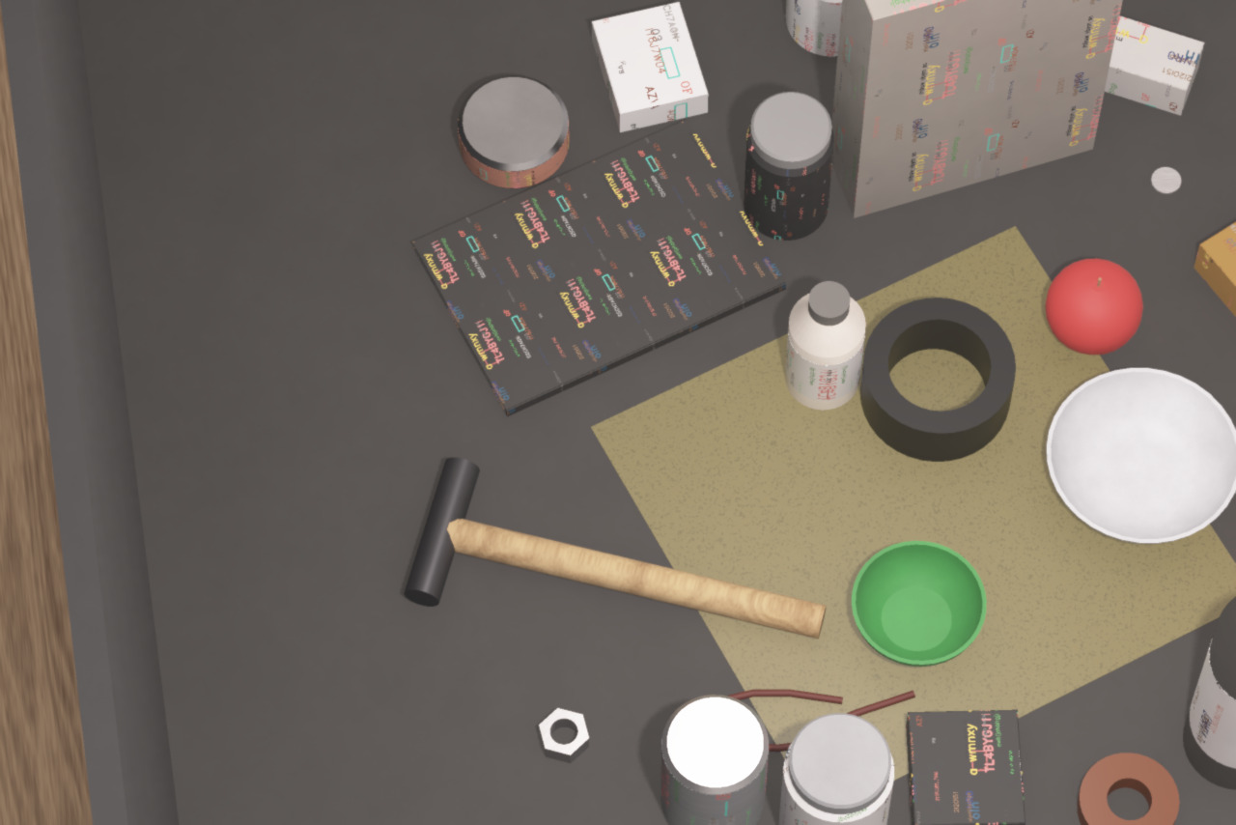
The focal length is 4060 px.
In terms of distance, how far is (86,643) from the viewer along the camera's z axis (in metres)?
2.39

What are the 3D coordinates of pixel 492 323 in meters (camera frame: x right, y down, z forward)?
(-0.094, -0.067, 3.051)

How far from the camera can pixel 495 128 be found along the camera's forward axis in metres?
3.10

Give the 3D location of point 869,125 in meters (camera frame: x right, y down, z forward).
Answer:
(0.185, -0.211, 2.979)

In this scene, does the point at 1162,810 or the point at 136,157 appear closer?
the point at 1162,810

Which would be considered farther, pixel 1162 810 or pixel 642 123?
pixel 642 123

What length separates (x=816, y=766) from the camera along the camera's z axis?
2762 millimetres

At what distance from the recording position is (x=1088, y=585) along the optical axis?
296.4 cm

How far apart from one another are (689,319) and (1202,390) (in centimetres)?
38.6

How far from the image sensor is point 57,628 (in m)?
3.91

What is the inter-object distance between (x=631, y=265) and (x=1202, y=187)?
0.45 metres

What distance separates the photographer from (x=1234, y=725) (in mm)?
2795

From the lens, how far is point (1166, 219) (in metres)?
3.10

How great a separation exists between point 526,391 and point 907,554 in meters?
0.31

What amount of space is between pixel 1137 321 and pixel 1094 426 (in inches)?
3.32

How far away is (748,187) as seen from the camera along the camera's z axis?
305.4 centimetres

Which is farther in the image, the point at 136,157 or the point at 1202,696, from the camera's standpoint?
the point at 136,157
